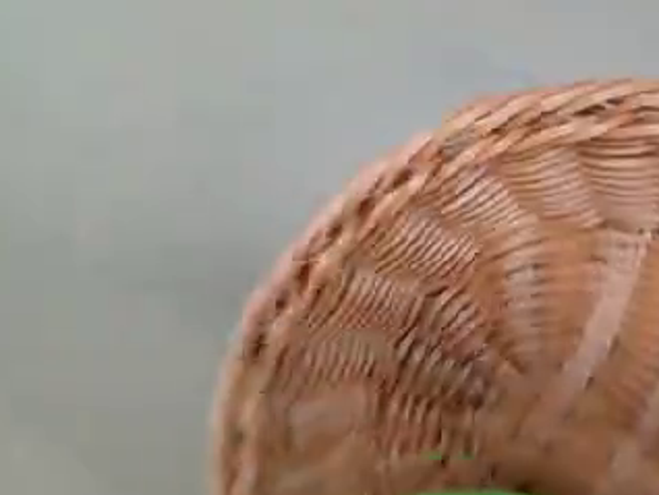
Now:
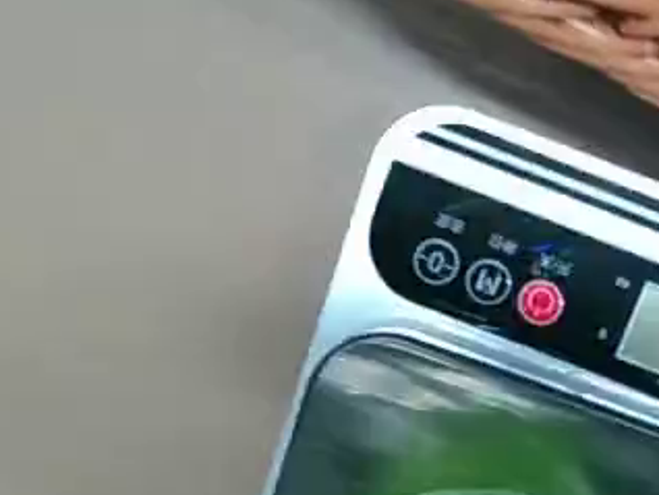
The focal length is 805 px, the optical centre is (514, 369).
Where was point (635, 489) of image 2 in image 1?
out of view
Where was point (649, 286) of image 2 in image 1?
out of view
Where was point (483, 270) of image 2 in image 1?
out of view
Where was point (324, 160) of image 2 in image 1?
out of view
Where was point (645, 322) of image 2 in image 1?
out of view
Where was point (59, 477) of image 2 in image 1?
out of view
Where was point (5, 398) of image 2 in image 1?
out of view
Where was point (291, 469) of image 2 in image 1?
out of view
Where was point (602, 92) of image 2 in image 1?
out of view
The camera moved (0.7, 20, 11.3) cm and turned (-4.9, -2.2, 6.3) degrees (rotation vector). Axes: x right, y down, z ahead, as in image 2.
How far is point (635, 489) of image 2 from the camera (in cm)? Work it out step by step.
In image 1: out of view, so can't triangulate
Depth by eye: about 21.4 cm
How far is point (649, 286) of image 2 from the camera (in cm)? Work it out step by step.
In image 1: out of view, so can't triangulate
Depth by eye: about 20.6 cm
